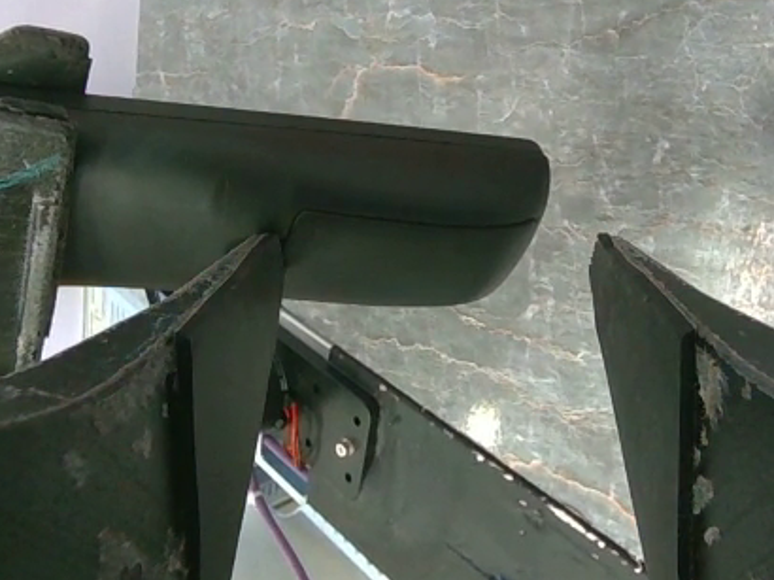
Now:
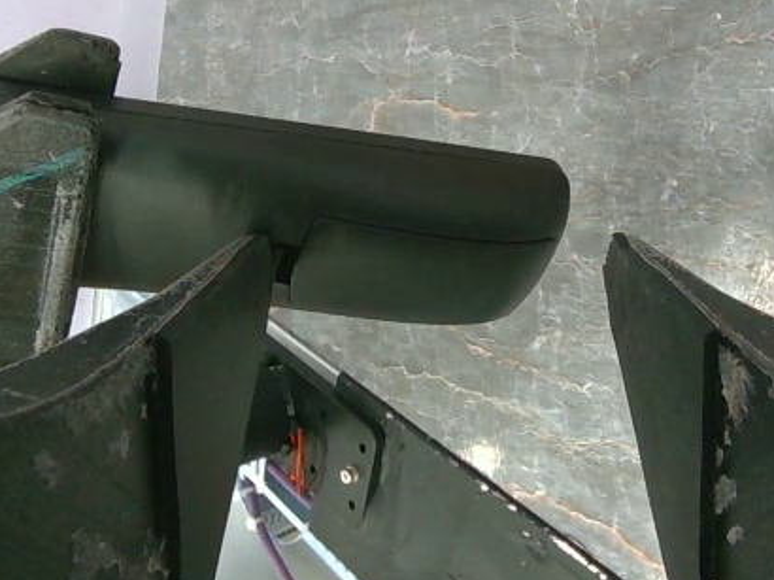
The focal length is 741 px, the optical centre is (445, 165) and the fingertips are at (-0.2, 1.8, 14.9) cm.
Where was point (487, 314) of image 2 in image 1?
[474, 295]
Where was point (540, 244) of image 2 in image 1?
[524, 226]
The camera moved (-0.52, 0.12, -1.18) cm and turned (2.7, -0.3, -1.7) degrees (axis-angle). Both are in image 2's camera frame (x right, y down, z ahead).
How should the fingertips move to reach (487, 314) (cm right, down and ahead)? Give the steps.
Match in image 1: (474, 295)
Lens distortion: small
Without the rotation = (474, 295) rotated by (-2.7, 0.3, 1.7) degrees = (474, 332)
Disparity in y = 332 − 314 = 18 px
Pixels from centre = 332 − 165 = 167 px
Depth = (focal length × move down − pixels from centre × move ahead) ÷ disparity = (741 × 0.12 − 167 × (-1.18)) ÷ 18 = (88.92 − (-197.06)) ÷ 18 = 285.98 ÷ 18 = 15.9 cm
Right of the camera = (x − centre x) × depth ÷ focal length = (487 − 445) × 15.9 ÷ 741 = 0.9 cm
Down from the camera = (y − centre y) × depth ÷ focal length = (314 − 165) × 15.9 ÷ 741 = 3.2 cm
Offset = (right, down, depth) − fingertips = (0.9, 3.2, 15.9) − (-0.2, 1.8, 14.9) = (1.1, 1.4, 1.0) cm
Between the fingers? maybe
